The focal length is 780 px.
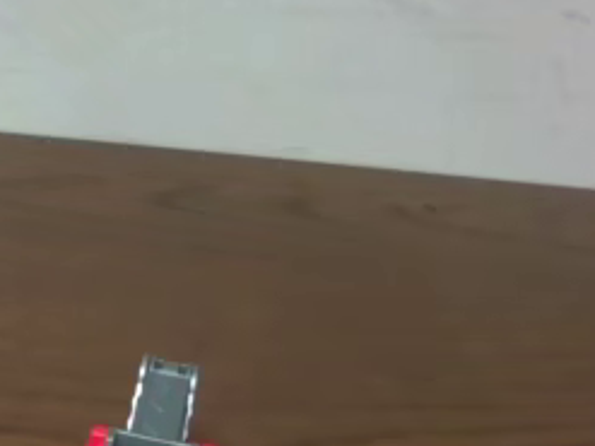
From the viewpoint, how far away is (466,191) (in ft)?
2.078

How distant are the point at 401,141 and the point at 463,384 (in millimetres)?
251

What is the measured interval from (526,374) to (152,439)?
0.889ft

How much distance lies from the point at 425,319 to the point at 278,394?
117 millimetres

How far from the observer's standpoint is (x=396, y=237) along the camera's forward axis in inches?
21.59

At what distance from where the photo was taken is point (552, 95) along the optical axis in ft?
2.045

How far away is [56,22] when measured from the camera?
1.753 ft

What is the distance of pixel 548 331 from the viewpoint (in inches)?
18.84

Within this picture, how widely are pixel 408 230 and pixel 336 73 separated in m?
0.125

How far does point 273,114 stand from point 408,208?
11.8 cm

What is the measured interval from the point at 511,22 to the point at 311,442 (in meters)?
0.359

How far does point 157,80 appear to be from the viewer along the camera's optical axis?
0.566 metres

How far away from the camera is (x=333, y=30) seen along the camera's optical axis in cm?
57.1

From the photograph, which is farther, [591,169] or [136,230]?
[591,169]

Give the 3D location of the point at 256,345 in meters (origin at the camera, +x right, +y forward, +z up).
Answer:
(-0.022, 0.412, -0.064)

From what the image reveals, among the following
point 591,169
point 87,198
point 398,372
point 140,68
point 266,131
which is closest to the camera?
point 398,372

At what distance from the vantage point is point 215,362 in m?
0.392

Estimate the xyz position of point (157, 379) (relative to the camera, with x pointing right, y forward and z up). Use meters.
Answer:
(-0.045, 0.246, -0.050)

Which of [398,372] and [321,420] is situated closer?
[321,420]

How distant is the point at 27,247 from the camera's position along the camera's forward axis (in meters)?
0.450

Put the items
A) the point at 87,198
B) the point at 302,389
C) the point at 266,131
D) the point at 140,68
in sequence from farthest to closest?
the point at 266,131 → the point at 140,68 → the point at 87,198 → the point at 302,389

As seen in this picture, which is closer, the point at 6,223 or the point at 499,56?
the point at 6,223

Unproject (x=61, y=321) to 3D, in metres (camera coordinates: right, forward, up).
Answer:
(-0.124, 0.396, -0.052)
